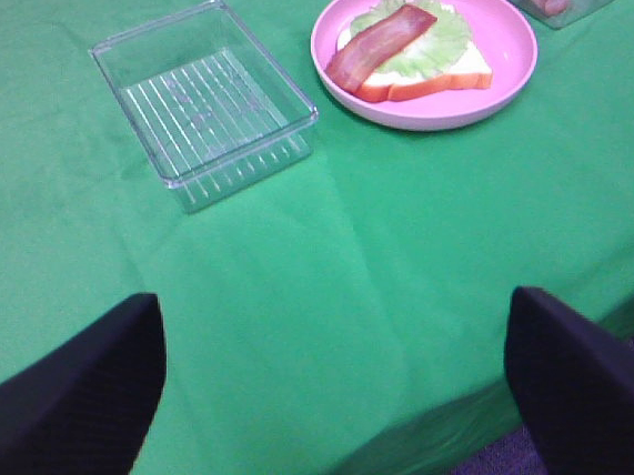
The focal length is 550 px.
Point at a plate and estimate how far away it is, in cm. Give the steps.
Location: (504, 37)
Edges: (311, 52), (536, 52)
Apparent span = 536 - 311 = 225 px
Physical span ~ 20.8 cm
Depth = focal length * physical span / apparent span = 550 * 20.8 / 225 = 50.8 cm
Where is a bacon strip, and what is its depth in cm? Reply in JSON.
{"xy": [378, 42], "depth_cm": 51.8}
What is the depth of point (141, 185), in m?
0.461
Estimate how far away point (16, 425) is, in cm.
7.0
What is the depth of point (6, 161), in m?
0.482
